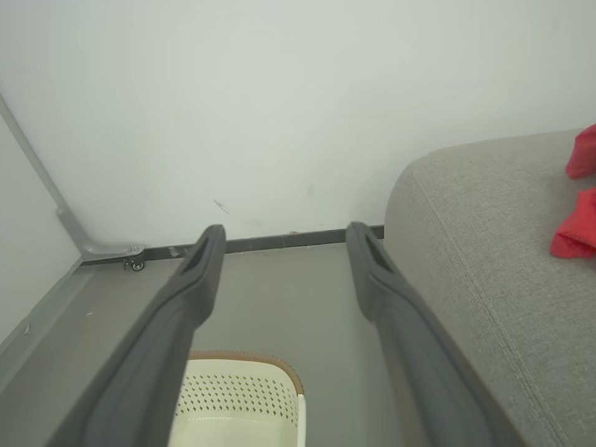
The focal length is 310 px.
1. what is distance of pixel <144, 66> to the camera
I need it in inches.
That's 28.1 in.
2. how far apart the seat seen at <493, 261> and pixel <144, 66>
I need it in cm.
Just about 79.3 cm.
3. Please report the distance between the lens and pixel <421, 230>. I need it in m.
0.442 m.
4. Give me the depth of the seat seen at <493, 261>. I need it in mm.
Roughly 323 mm.
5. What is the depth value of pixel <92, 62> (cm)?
It's about 71.4 cm away.
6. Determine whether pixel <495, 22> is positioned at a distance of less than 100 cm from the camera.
yep
